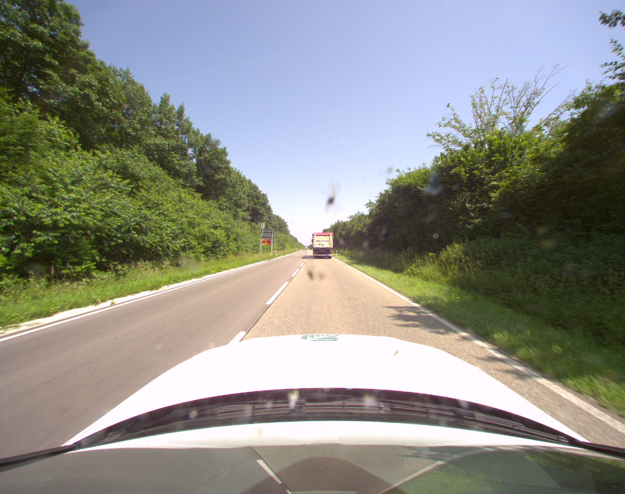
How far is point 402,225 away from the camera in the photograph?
18.1 m

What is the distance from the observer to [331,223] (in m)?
75.9

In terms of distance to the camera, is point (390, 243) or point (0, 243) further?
point (390, 243)

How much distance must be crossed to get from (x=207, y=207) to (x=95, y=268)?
11649mm

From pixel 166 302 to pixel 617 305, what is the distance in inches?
391

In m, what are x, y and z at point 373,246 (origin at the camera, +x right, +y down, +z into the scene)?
(7.63, 0.12, 31.52)

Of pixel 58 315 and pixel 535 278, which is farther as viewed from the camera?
pixel 535 278

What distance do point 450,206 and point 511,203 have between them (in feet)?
12.8

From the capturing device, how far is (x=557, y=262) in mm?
5968

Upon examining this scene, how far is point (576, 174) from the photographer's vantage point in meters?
6.76

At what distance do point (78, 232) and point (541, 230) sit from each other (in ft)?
56.1

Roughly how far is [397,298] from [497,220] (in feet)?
21.8

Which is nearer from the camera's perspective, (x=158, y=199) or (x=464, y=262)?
(x=464, y=262)

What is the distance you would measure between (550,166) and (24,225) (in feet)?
58.8

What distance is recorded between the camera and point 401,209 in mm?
16732

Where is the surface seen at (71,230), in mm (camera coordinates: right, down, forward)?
(-9578, -580, 9135)

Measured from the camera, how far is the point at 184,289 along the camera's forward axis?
8.59 m

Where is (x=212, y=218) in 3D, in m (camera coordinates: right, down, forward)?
(-11.27, -2.92, 25.27)

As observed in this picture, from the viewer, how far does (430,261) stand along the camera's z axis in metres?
12.2

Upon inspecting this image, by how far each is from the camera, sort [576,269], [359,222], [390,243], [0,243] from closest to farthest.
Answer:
[576,269] < [0,243] < [390,243] < [359,222]

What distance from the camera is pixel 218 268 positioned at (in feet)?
49.6

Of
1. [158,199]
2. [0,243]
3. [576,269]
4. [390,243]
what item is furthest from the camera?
[390,243]

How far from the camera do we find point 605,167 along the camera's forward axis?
614 centimetres
